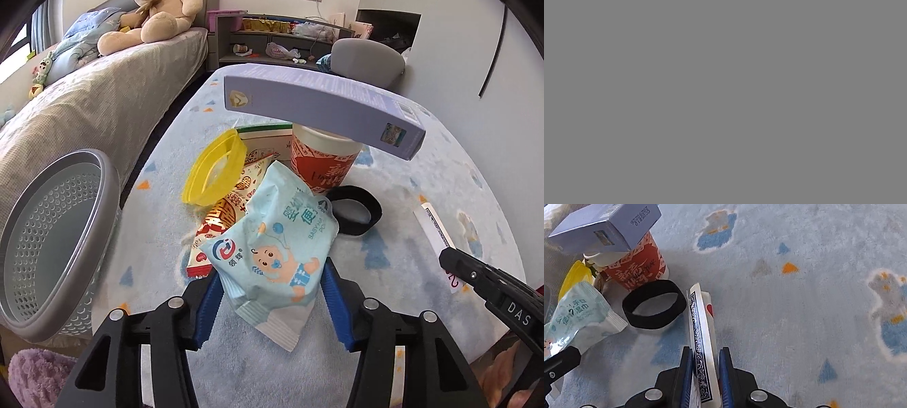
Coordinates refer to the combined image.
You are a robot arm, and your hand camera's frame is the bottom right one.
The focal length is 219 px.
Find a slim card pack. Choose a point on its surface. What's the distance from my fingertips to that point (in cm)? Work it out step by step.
Where the fingertips would meet: at (707, 358), depth: about 12.9 cm
Slim card pack: at (702, 345), depth: about 12.0 cm
Ahead = object depth - fingertip depth = 12.0 - 12.9 = -0.9 cm
Right of the fingertips: about -0.3 cm
Down from the fingertips: about -1.1 cm
Straight-line distance = sqrt(ahead^2 + right^2 + down^2) = sqrt((-0.9)^2 + (-0.3)^2 + (-1.1)^2) = 1.5 cm
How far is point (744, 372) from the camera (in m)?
0.092
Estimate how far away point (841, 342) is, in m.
0.136
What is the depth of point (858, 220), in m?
0.197
